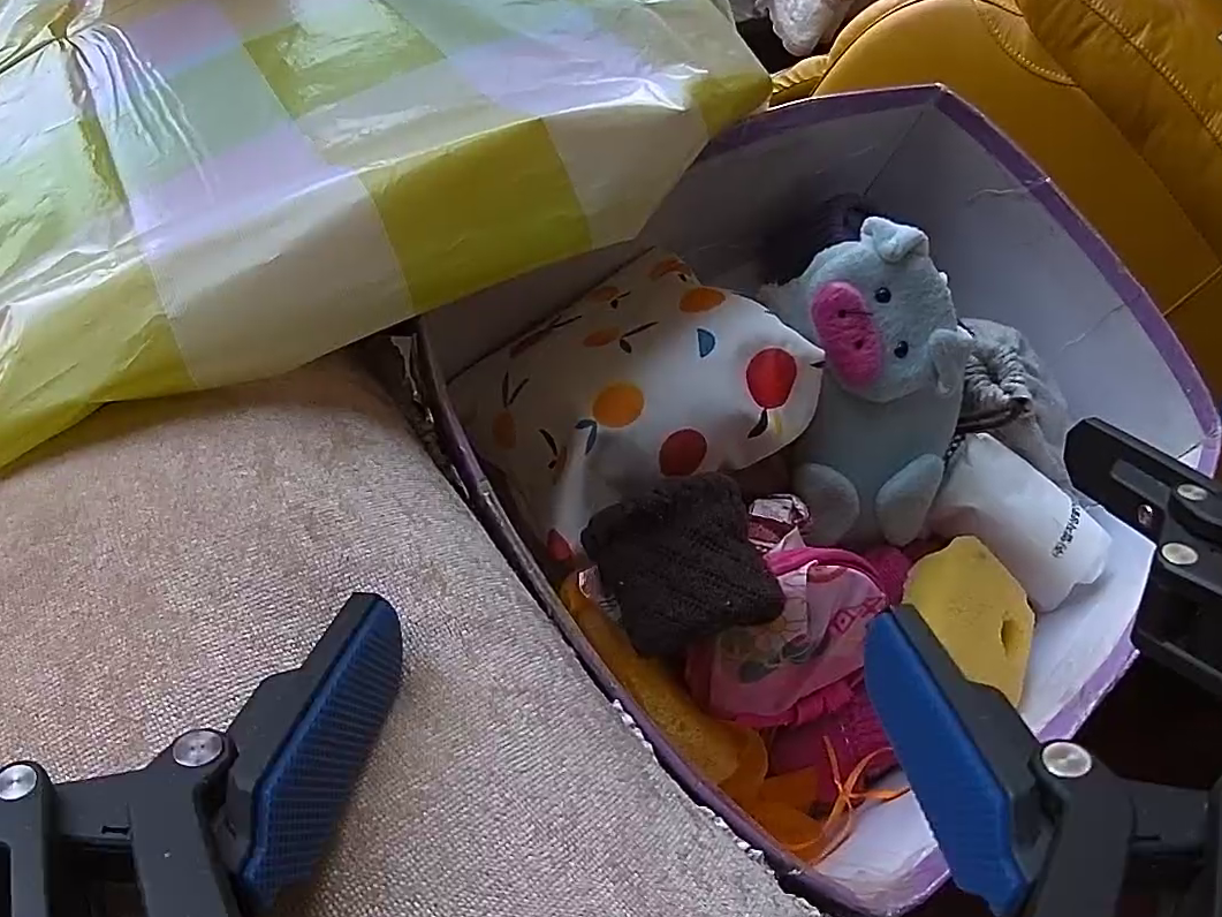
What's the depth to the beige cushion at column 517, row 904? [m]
0.08 m
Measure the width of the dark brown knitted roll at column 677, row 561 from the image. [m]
0.04 m
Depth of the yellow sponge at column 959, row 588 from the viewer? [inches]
9 in
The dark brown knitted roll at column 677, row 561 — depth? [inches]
8 in
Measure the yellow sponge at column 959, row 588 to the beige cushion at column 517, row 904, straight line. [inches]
8 in
